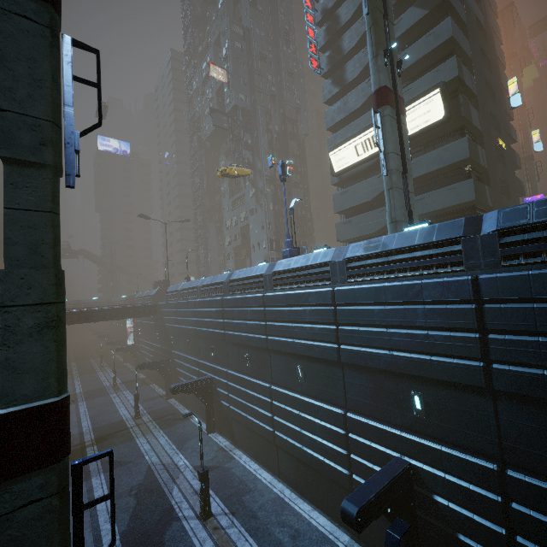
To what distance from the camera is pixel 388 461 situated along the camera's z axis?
11.4 meters

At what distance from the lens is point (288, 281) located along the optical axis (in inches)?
666

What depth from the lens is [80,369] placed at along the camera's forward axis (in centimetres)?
5453

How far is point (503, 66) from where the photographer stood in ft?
98.1

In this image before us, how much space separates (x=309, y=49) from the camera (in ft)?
91.4

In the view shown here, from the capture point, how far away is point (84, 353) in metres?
74.4

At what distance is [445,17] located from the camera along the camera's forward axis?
2102 cm

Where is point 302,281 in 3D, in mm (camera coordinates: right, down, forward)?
(1754, 483, 16266)

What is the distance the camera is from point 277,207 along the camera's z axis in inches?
1727

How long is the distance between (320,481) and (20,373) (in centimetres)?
1544

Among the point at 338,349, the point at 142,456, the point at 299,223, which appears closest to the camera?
the point at 338,349

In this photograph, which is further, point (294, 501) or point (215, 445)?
point (215, 445)

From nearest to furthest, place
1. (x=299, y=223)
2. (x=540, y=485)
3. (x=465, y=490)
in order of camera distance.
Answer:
(x=540, y=485)
(x=465, y=490)
(x=299, y=223)

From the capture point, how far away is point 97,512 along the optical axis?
52.5ft

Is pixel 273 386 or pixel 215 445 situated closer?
pixel 273 386

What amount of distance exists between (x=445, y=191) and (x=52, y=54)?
22.4m

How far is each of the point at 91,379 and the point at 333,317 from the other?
49158 mm

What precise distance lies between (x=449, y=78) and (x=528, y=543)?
25421mm

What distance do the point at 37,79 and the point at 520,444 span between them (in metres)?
15.3

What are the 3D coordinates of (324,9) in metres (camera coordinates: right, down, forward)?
(5.35, -27.73, 28.77)

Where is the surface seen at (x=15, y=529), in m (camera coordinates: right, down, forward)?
(-4.28, 4.25, 4.54)

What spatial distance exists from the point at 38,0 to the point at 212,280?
2147cm

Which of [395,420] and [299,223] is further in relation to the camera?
[299,223]
